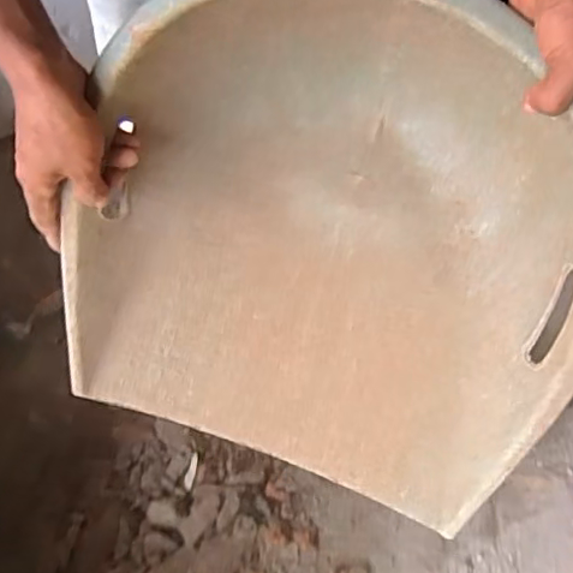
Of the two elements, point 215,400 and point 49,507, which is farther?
point 49,507

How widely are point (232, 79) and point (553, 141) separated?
0.27 meters

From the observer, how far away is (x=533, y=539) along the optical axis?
90.4 cm

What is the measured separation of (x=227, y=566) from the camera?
91.0cm

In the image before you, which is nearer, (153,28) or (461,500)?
(153,28)

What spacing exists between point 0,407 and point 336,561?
583 millimetres

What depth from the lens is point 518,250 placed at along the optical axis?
21.80 inches

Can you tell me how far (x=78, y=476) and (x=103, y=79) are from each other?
27.46 inches

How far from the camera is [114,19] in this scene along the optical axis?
59.1 centimetres

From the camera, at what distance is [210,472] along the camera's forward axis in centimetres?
95.8

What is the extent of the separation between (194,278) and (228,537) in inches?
17.40

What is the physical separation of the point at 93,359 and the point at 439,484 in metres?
0.32

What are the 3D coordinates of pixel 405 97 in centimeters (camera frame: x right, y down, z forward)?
(10.5, -16.6, 58.6)

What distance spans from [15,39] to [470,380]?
426 mm

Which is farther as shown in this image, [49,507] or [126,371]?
[49,507]

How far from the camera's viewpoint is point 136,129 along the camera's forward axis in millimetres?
563

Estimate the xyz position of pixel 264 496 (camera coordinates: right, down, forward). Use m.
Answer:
(-0.027, 0.287, 0.959)

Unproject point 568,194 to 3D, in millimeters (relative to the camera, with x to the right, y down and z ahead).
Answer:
(211, -69, 493)

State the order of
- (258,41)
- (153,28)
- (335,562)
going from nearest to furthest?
(153,28), (258,41), (335,562)

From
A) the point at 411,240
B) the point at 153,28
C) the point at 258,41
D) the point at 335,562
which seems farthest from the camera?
the point at 335,562

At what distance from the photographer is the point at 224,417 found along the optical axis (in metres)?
0.62

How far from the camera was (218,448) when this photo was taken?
98.6cm

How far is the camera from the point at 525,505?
92.4 cm
